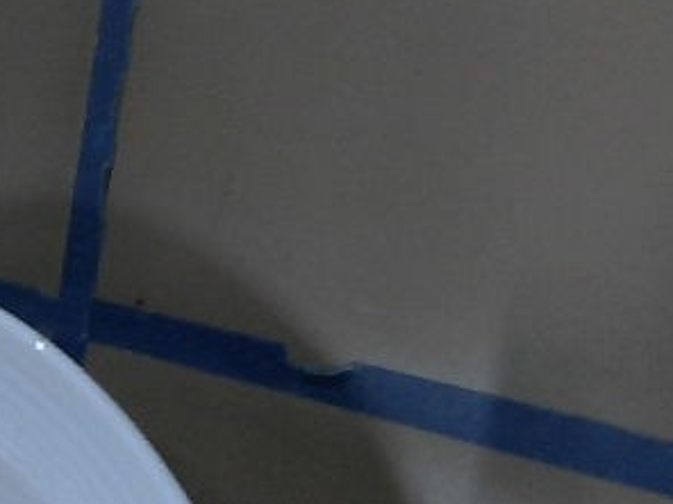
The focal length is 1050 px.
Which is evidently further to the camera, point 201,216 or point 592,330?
point 201,216

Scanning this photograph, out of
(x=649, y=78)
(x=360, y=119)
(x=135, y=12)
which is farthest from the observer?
(x=135, y=12)

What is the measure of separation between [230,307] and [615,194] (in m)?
0.08

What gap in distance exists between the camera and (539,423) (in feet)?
0.63

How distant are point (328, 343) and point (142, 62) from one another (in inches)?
2.94

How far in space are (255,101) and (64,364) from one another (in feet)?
0.22

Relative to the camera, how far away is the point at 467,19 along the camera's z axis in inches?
7.83

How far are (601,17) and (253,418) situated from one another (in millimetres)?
102

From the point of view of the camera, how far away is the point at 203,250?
0.722 ft

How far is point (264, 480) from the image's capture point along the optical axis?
0.21 metres

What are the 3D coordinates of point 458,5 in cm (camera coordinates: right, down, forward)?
(2.2, -4.6, 19.9)

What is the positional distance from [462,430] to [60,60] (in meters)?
0.12

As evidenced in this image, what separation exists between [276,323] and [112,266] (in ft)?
0.14

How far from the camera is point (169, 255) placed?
0.22 m

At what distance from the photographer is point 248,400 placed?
0.22 m

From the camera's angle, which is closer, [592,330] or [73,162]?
[592,330]

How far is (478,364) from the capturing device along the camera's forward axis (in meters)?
0.20

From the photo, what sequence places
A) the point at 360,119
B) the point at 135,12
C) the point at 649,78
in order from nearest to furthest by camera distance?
1. the point at 649,78
2. the point at 360,119
3. the point at 135,12

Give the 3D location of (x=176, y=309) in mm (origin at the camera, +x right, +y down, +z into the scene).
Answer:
(-34, 12, 223)

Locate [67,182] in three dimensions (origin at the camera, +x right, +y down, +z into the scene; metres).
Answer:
(-0.061, -0.016, 0.235)

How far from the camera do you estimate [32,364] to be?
19.5 cm

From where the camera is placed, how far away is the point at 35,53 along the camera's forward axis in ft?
0.78

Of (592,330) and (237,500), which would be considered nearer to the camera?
(592,330)
